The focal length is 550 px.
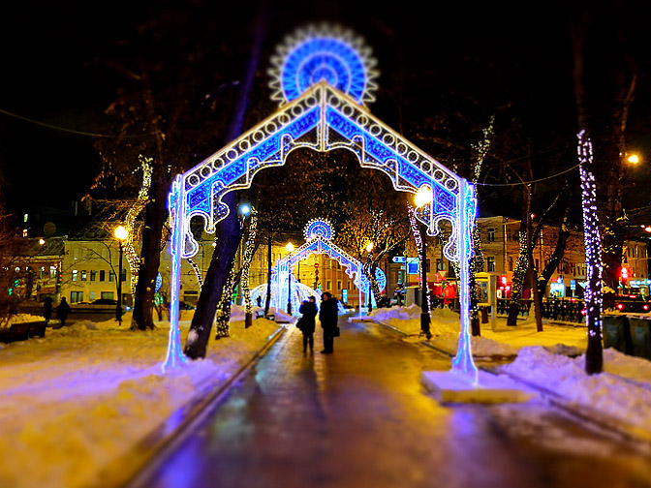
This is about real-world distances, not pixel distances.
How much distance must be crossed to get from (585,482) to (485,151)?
1653cm

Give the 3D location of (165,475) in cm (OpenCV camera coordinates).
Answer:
(-164, 237, 558)

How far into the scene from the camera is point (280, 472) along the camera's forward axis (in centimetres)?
566

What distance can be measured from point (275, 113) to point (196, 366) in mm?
5797

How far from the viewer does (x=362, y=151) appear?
37.0 ft

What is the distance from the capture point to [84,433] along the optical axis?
6.22m

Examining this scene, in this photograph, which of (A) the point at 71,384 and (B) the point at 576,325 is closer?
(A) the point at 71,384

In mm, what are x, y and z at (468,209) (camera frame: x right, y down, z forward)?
(3010, -724, 11575)

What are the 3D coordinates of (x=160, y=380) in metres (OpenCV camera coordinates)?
(-3.03, 2.50, 10.06)

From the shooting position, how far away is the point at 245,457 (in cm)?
617

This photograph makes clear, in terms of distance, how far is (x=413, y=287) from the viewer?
4395 centimetres

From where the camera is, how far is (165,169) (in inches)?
796

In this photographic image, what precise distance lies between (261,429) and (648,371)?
8.79 m

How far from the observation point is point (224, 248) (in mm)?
14526

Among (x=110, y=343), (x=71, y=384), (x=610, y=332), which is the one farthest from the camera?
(x=110, y=343)

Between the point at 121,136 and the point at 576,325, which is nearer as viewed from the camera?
the point at 121,136

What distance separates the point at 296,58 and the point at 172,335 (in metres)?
6.32

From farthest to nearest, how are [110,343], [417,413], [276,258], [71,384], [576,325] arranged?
[276,258], [576,325], [110,343], [71,384], [417,413]

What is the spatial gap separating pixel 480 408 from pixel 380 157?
17.4ft

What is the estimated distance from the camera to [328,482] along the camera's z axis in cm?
536

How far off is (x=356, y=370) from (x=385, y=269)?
208ft

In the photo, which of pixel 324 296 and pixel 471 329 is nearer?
pixel 324 296

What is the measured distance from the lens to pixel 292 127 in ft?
37.3
